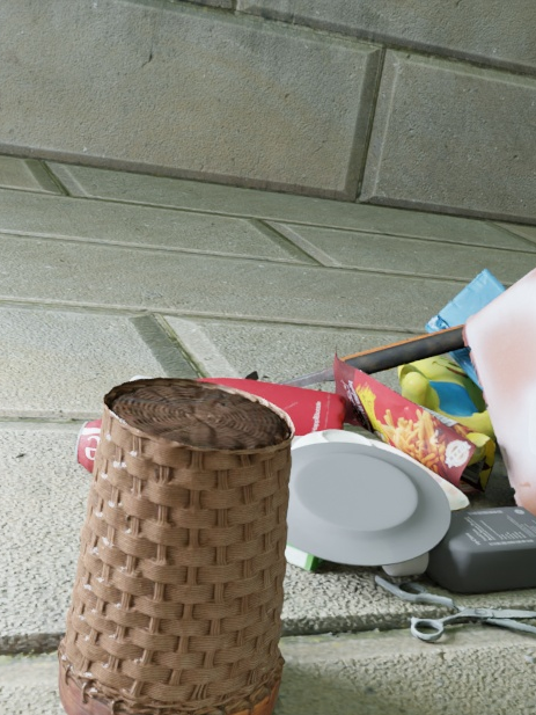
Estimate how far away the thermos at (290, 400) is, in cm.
117.5
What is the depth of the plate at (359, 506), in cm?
96.3
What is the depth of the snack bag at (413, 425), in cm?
117.8
